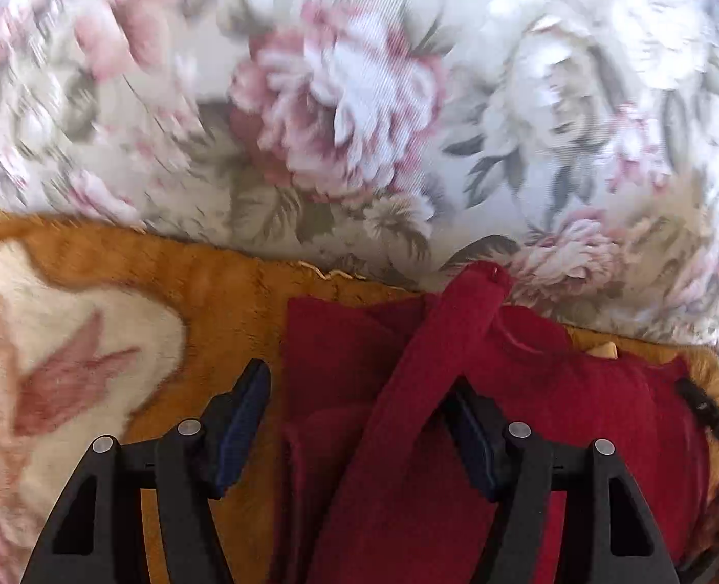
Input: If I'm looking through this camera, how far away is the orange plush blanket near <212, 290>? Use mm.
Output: 147 mm from the camera.
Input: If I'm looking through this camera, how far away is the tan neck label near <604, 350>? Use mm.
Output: 171 mm from the camera.
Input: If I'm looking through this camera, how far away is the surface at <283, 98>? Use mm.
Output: 103 mm from the camera.
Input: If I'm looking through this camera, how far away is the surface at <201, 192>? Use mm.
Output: 132 mm from the camera.
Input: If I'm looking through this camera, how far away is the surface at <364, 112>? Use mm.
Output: 107 mm from the camera.
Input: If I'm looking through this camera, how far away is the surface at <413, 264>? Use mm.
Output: 162 mm from the camera.
